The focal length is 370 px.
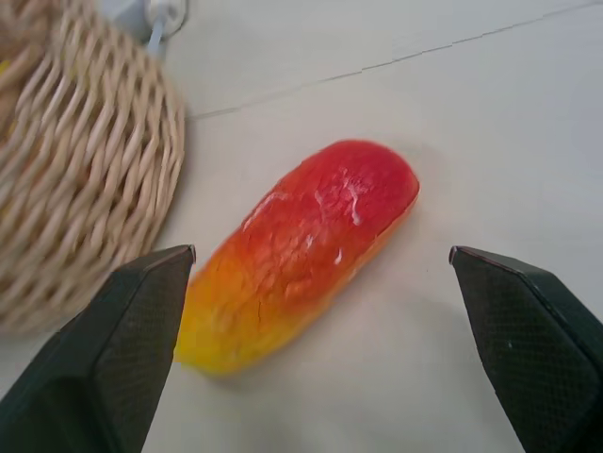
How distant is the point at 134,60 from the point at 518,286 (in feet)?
0.650

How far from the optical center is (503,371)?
0.078 meters

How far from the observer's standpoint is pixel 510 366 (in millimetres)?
75

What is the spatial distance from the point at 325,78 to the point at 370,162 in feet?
0.327

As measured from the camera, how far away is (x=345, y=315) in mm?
139

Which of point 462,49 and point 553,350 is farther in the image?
point 462,49

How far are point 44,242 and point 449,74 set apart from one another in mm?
197

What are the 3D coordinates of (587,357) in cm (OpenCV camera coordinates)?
(4.5, 2.0, 5.7)

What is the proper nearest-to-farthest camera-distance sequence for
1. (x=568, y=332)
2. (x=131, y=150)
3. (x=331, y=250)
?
(x=568, y=332), (x=331, y=250), (x=131, y=150)

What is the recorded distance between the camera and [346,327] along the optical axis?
0.451 ft

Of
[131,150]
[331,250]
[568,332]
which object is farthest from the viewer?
[131,150]

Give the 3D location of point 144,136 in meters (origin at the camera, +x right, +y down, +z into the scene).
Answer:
(-0.075, -0.044, 0.183)

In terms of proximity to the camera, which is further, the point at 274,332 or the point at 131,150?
the point at 131,150

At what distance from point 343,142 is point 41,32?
0.421 ft

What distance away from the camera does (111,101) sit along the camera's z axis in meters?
0.169

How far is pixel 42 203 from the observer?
15.1 cm

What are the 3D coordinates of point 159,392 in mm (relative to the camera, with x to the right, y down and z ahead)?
(-30, 36, 80)

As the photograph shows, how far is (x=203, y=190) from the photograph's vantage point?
20.5 centimetres

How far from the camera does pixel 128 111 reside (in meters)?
0.176

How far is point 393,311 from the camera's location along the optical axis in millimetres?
132

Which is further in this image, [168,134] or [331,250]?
[168,134]

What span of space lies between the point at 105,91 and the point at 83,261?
3.08 inches

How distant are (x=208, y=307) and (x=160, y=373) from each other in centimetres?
4.8
